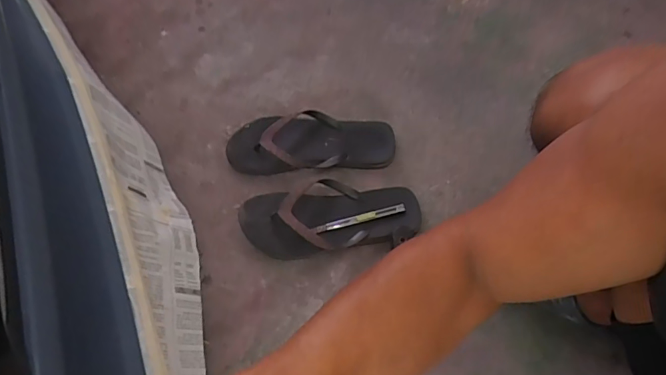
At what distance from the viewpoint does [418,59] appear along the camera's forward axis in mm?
939

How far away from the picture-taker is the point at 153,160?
2.247ft

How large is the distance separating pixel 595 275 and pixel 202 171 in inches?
23.50

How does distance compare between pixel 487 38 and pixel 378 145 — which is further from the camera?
pixel 487 38

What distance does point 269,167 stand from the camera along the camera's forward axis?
28.62 inches

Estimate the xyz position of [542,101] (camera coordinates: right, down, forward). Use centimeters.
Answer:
(17.4, -7.2, 38.2)

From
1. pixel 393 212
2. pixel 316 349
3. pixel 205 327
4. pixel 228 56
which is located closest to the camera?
pixel 316 349

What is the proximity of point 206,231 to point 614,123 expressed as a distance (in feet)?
1.885

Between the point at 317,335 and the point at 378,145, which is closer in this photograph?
the point at 317,335

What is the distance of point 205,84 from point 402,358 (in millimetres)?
647

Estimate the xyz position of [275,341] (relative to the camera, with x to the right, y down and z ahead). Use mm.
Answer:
(-77, 207, 615)

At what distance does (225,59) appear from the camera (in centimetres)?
85.0

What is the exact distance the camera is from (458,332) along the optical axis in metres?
0.346

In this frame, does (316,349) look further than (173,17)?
No

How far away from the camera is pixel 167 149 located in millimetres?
756

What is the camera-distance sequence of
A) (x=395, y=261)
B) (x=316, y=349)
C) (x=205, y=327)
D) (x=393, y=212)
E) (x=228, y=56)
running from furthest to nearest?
(x=228, y=56)
(x=393, y=212)
(x=205, y=327)
(x=395, y=261)
(x=316, y=349)

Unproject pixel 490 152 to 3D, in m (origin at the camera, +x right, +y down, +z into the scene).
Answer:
(0.273, -0.060, 0.791)

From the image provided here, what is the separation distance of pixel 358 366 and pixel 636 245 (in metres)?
0.186

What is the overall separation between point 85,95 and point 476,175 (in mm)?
587

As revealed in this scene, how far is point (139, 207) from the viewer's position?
57.2 cm

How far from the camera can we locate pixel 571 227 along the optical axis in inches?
11.07

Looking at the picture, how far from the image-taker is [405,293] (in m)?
0.336

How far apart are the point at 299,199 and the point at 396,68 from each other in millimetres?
446
